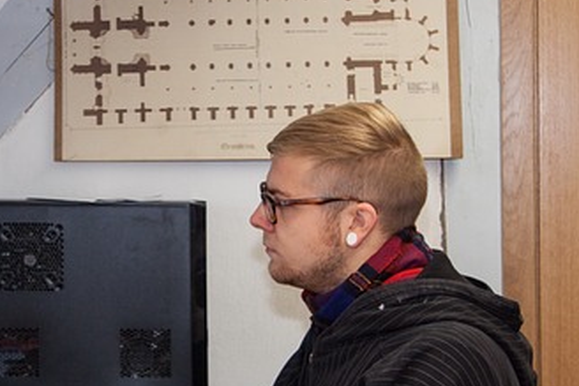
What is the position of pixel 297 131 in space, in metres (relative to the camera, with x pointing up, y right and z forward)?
(0.09, 0.01, 1.89)

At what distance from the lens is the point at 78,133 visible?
8.87ft

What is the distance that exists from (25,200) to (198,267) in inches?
13.6

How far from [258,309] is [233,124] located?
1.23 feet

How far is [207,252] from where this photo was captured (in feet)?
8.89

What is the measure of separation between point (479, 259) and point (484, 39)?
1.43ft

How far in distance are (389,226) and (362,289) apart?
0.10 m

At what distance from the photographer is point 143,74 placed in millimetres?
2705

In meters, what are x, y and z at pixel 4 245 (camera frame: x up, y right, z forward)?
(-0.09, -0.51, 2.40)

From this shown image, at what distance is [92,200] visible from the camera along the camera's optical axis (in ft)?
8.82

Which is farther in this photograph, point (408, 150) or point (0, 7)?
point (0, 7)

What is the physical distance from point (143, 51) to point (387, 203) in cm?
99

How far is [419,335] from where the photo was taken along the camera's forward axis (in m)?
1.70

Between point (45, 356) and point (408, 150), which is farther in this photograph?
point (45, 356)

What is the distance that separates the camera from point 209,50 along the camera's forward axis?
2.70 meters

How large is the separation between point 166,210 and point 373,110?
2.05 feet

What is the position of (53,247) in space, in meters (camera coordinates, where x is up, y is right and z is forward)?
(-0.10, -0.42, 2.40)

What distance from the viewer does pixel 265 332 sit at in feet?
8.92

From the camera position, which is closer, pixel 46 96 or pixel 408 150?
pixel 408 150

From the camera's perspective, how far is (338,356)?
1.82 m

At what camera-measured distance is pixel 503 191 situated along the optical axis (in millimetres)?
2670
